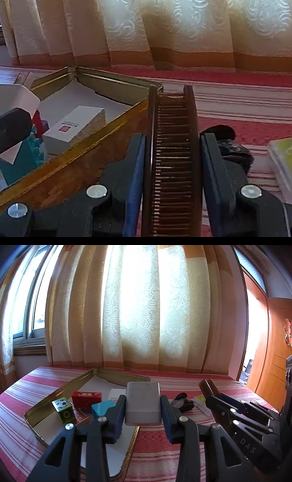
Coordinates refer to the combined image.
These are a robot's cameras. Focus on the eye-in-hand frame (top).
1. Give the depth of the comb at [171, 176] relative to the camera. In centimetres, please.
That's 9.8 cm.
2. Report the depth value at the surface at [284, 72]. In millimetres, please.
Estimated at 440 mm.
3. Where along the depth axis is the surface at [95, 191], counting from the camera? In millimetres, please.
That's 82 mm.
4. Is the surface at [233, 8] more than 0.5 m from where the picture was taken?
Nope
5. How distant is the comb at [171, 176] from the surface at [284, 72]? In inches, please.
That's roughly 17.2 in.
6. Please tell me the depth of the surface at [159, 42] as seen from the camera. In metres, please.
Looks like 0.509 m.
